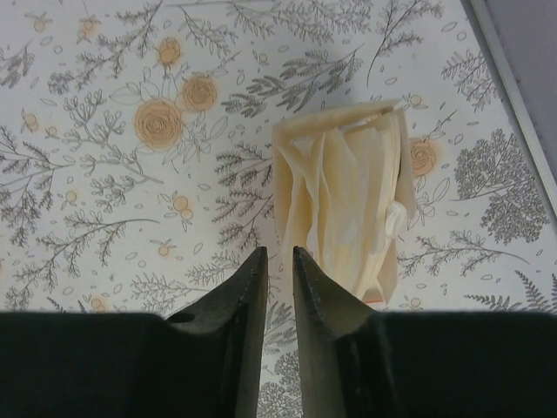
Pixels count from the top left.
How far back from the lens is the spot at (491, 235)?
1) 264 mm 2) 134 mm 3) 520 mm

1

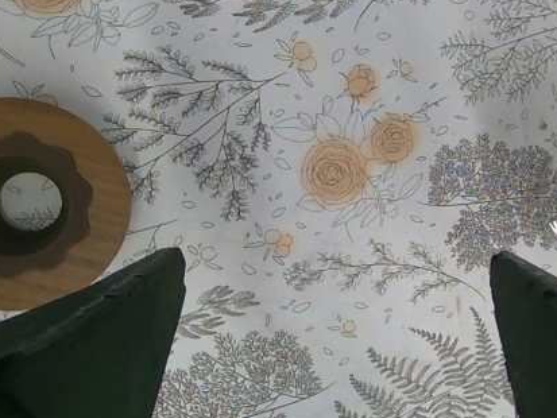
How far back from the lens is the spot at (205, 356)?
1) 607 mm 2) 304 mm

2

